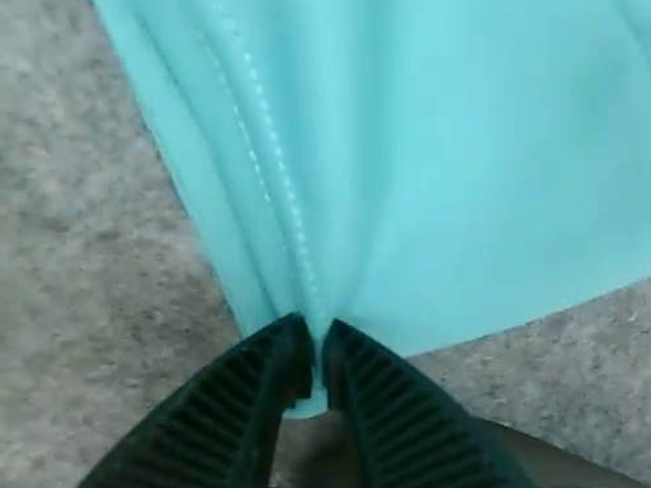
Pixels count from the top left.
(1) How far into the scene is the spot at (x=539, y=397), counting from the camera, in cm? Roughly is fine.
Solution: 17 cm
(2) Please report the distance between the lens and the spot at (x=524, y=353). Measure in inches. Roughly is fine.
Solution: 6 in
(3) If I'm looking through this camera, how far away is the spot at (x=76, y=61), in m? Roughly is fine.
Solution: 0.11 m
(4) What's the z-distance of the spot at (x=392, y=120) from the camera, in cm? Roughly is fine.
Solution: 13 cm
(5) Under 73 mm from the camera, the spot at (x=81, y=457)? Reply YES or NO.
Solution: NO
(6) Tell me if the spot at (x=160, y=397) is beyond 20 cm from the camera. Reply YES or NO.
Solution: NO
